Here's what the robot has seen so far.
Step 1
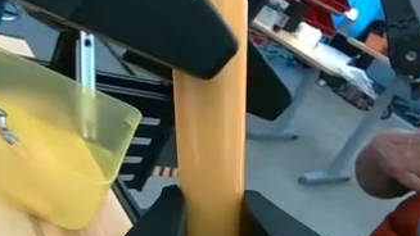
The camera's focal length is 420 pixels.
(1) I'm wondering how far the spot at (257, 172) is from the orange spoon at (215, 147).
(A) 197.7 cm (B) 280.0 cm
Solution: B
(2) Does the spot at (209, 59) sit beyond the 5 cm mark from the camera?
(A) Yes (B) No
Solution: A
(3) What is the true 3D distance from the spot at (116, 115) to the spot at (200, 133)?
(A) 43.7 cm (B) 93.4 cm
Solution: A
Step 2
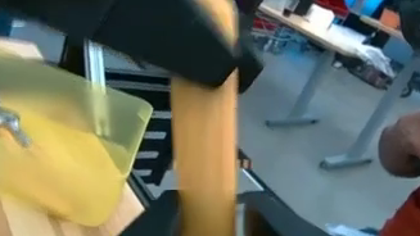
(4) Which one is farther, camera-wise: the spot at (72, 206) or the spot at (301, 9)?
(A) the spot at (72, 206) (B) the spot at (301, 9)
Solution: B
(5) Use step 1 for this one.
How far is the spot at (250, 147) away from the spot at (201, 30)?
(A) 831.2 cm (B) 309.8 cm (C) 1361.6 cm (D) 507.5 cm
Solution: B
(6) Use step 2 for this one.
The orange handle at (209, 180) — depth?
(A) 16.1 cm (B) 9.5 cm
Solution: B
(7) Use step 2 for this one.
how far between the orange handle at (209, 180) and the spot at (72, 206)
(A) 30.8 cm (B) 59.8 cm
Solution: A
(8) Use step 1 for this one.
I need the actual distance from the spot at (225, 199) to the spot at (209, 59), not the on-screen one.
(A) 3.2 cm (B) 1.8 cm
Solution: A
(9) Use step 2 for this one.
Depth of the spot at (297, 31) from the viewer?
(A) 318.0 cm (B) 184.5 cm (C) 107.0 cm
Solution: A
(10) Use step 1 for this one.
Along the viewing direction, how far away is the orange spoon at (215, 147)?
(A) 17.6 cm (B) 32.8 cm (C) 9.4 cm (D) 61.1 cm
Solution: C
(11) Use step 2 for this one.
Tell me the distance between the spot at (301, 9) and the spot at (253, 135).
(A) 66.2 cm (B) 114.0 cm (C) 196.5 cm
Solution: B
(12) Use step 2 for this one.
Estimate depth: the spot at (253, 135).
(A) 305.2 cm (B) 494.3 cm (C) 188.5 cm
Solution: A
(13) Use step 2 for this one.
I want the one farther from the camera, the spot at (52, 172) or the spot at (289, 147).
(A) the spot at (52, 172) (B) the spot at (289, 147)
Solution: B
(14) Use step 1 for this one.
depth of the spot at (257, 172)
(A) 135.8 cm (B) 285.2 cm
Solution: B
